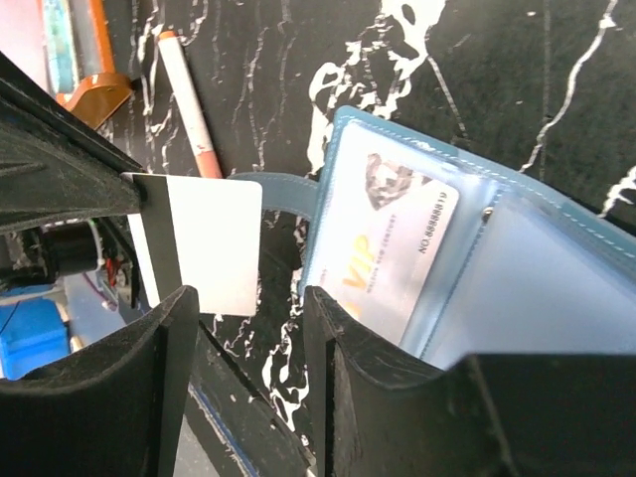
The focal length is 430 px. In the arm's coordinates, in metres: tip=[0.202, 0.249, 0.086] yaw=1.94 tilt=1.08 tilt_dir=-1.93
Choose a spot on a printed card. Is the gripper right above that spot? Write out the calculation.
Printed card: pixel (380, 249)
Going straight down, the gripper lands at: (366, 263)
Error right in the image ≈ 0.006 m
Error up in the image ≈ 0.008 m
Image right, in the arm's axes = (cos(yaw), sin(yaw)) = (cos(1.94), sin(1.94)) = (-0.361, 0.933)
Image up, in the arm's axes = (-sin(yaw), cos(yaw)) = (-0.933, -0.361)
Move = error right · image right + error up · image up = 0.006 · (-0.361, 0.933) + 0.008 · (-0.933, -0.361) = (-0.010, 0.003) m
Goal = tip + move = (0.202, 0.249) + (-0.010, 0.003) = (0.192, 0.252) m
Distance to move = √((-0.010)² + 0.003²) = 0.010 m
Lined up (within 0.02 m)? 0.010 < 0.02, so yes
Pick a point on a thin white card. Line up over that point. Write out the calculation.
Thin white card: pixel (212, 243)
Going straight down, the gripper lands at: (366, 263)
Error right in the image ≈ -0.035 m
Error up in the image ≈ 0.010 m
Image right, in the arm's axes = (cos(yaw), sin(yaw)) = (cos(1.94), sin(1.94)) = (-0.361, 0.933)
Image up, in the arm's axes = (-sin(yaw), cos(yaw)) = (-0.933, -0.361)
Move = error right · image right + error up · image up = -0.035 · (-0.361, 0.933) + 0.010 · (-0.933, -0.361) = (0.003, -0.036) m
Goal = tip + move = (0.202, 0.249) + (0.003, -0.036) = (0.205, 0.213) m
Distance to move = √(0.003² + (-0.036)²) = 0.036 m
Already lined up (within 0.02 m)? 0.036 ≥ 0.02, so no
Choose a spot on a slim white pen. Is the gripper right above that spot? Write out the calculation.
Slim white pen: pixel (188, 99)
Going straight down, the gripper lands at: (366, 263)
Error right in the image ≈ -0.158 m
Error up in the image ≈ 0.076 m
Image right, in the arm's axes = (cos(yaw), sin(yaw)) = (cos(1.94), sin(1.94)) = (-0.361, 0.933)
Image up, in the arm's axes = (-sin(yaw), cos(yaw)) = (-0.933, -0.361)
Move = error right · image right + error up · image up = -0.158 · (-0.361, 0.933) + 0.076 · (-0.933, -0.361) = (-0.014, -0.175) m
Goal = tip + move = (0.202, 0.249) + (-0.014, -0.175) = (0.188, 0.074) m
Distance to move = √((-0.014)² + (-0.175)²) = 0.176 m
Lined up (within 0.02 m)? 0.176 ≥ 0.02, so no
